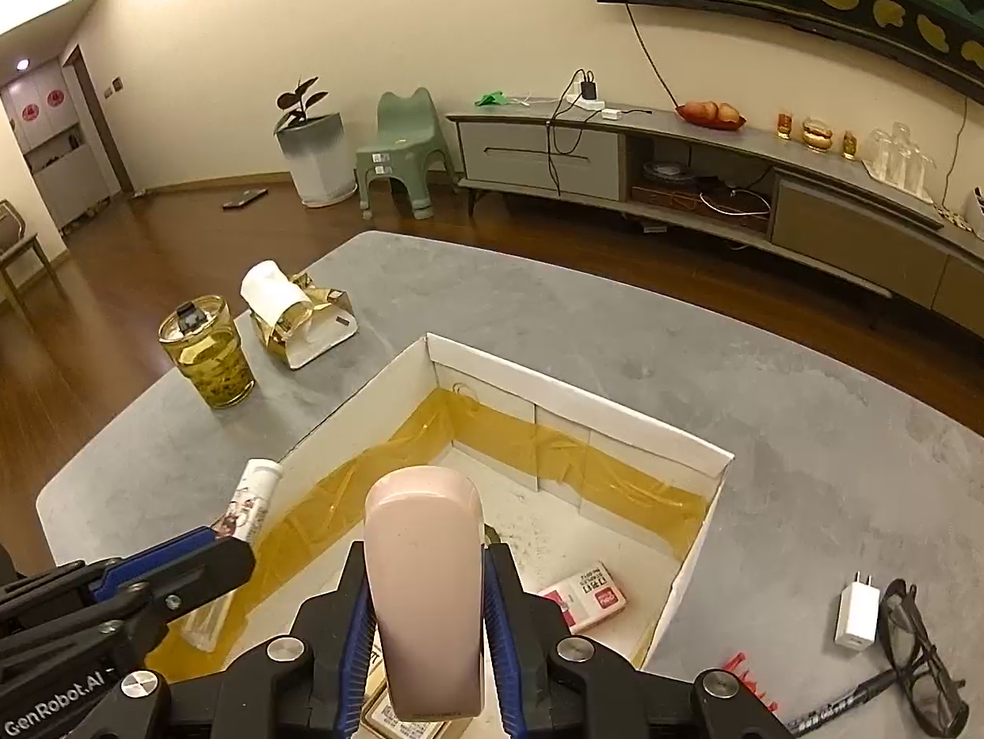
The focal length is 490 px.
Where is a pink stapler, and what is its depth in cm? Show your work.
Pixel: (424, 583)
Opposite edges: (371, 593), (482, 593)
Size in pixels = 482 - 371 = 111 px
Actual size ~ 2.3 cm
Depth = focal length * actual size / size in pixels = 490 * 2.3 / 111 = 10.2 cm
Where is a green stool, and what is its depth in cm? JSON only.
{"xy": [405, 147], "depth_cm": 171.4}
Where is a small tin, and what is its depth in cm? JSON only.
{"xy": [409, 733], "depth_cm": 22.7}
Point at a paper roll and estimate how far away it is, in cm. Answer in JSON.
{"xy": [273, 291], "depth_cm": 52.5}
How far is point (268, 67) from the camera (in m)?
2.10
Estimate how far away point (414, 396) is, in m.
0.36
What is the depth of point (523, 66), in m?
1.45
